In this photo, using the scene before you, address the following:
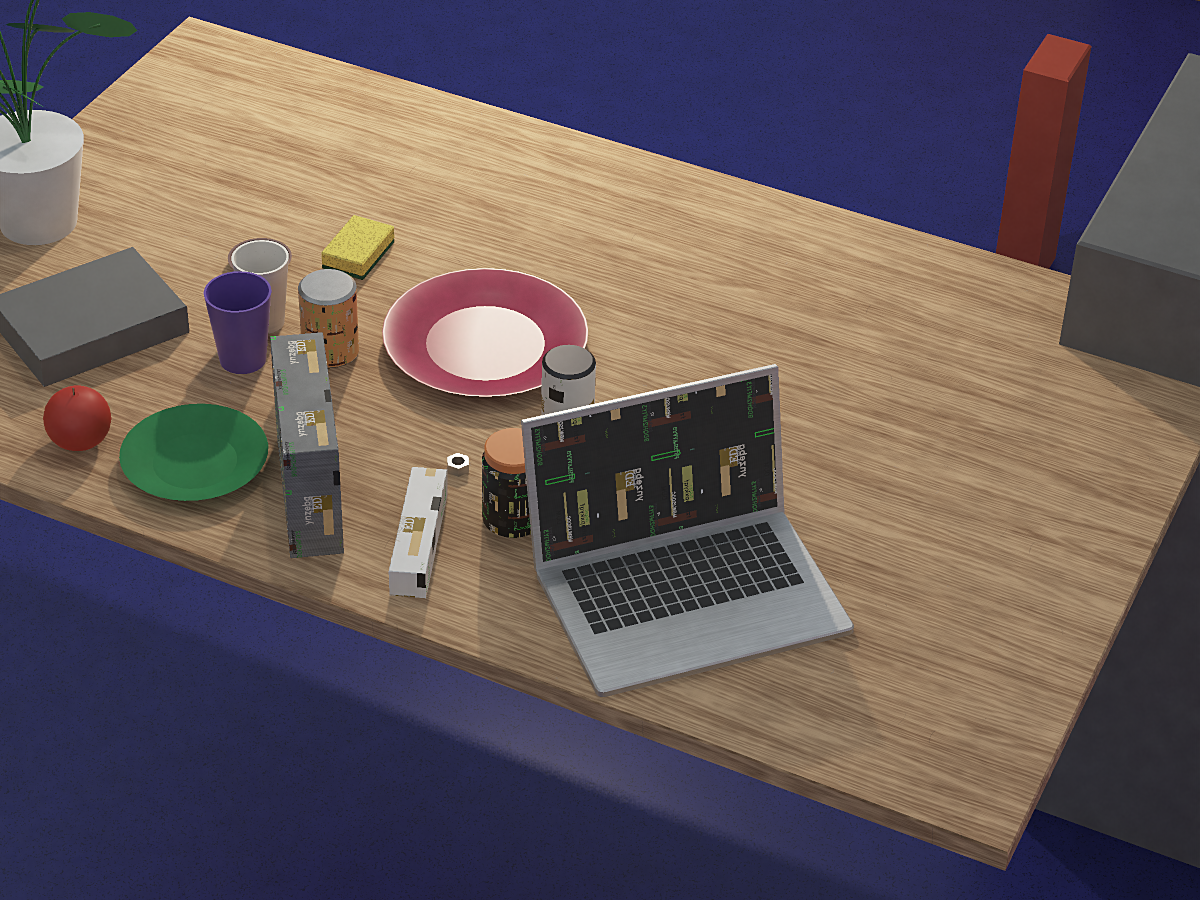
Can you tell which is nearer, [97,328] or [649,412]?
[649,412]

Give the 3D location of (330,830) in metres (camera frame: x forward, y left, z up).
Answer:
(3.992, 0.403, -0.570)

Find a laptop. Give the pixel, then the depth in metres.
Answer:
(672,533), 3.188 metres

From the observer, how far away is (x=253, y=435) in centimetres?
330.7

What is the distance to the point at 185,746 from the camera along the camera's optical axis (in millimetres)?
4112

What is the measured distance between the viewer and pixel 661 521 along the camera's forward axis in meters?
3.17

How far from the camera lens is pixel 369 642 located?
4.29 m

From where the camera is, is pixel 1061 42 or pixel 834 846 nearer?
pixel 834 846

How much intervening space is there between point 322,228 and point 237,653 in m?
0.90

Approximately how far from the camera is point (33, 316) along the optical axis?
3429 millimetres

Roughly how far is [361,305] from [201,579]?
3.304ft

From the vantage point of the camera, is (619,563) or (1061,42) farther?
(1061,42)

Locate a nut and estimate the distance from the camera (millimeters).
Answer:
(458, 464), 3299 millimeters

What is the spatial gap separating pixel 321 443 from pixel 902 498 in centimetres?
72.4

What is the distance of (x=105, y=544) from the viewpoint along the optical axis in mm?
4450

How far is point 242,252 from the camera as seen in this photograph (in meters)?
3.46

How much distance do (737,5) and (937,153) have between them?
667 millimetres

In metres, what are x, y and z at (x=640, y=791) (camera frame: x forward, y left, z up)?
(4.066, -0.062, -0.521)

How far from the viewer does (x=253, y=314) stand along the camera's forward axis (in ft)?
10.99
